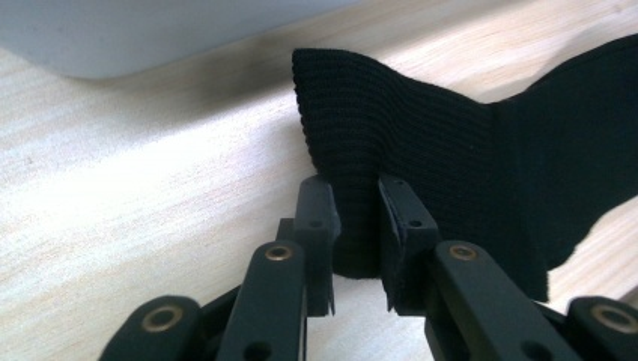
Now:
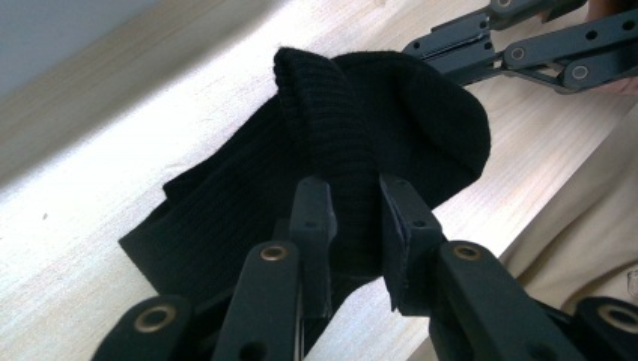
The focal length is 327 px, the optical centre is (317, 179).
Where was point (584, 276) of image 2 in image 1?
out of view
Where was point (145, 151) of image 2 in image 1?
[441, 65]
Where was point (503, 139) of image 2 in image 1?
out of view
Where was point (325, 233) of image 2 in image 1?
on the gripper
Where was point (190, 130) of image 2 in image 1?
[473, 60]
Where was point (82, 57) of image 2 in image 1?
out of view
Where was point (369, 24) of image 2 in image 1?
[607, 22]
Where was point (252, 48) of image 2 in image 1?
[524, 15]
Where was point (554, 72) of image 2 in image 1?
out of view
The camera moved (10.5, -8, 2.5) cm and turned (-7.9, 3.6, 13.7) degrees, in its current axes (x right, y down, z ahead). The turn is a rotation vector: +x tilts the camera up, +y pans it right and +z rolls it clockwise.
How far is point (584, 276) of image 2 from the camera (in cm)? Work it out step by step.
In image 1: out of view, so can't triangulate
Depth by eye ≈ 30.7 cm
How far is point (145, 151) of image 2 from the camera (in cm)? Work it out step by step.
In image 1: (441, 65)
Lens distortion: small
Corrected for the turn = (441, 65) rotated by (7.9, -3.6, -13.7) degrees = (388, -11)
Disparity in x = 388 − 145 = 243 px
Pixels from centre = 388 − 317 = 71 px
Depth = (focal length × move right − pixels from centre × move ahead) / disparity = (327 × 10.5 − 71 × 2.5) / 243 = (3433.5 − 177.5) / 243 = 3256 / 243 = 13.4 cm
